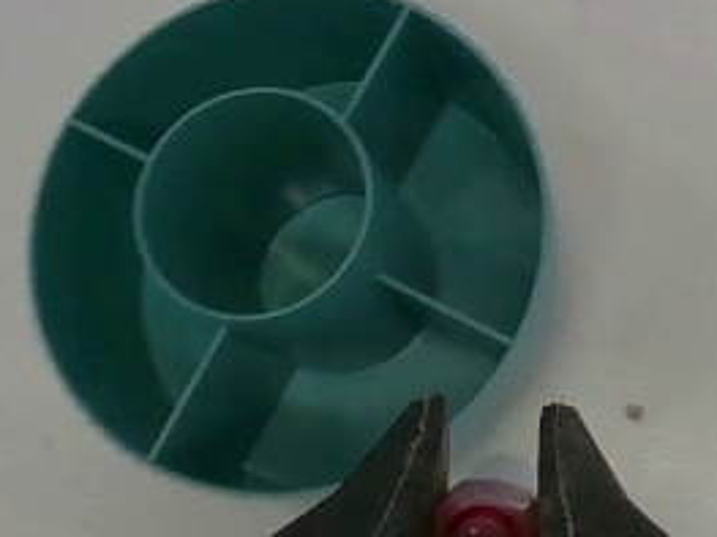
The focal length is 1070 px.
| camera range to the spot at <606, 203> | 0.380 m |
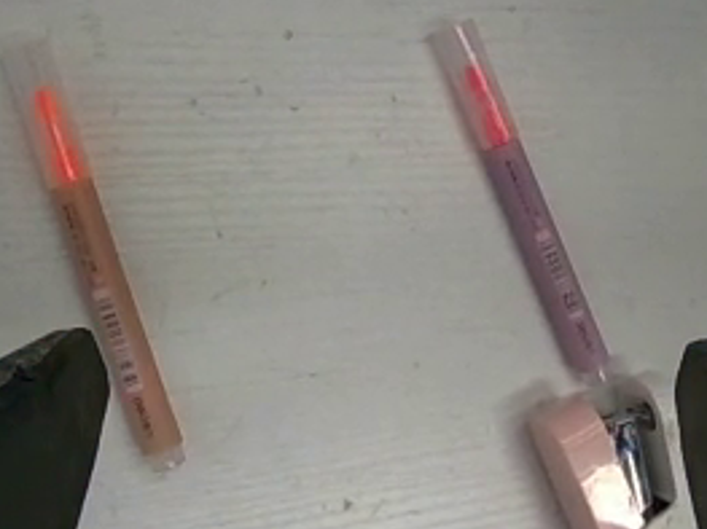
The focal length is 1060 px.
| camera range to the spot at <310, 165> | 0.309 m |
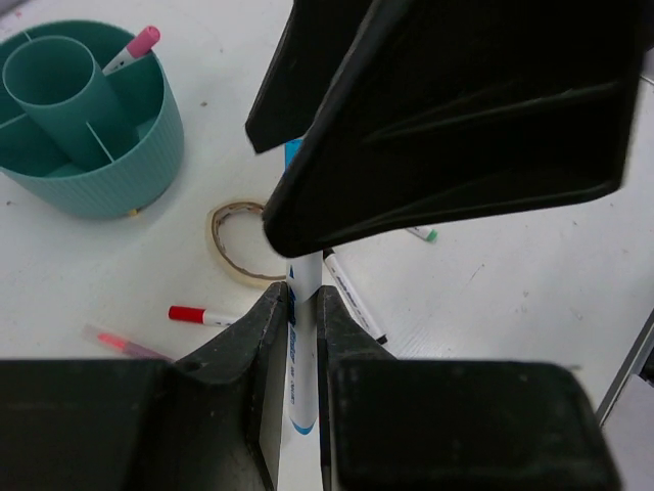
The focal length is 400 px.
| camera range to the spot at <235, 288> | 0.365 m |
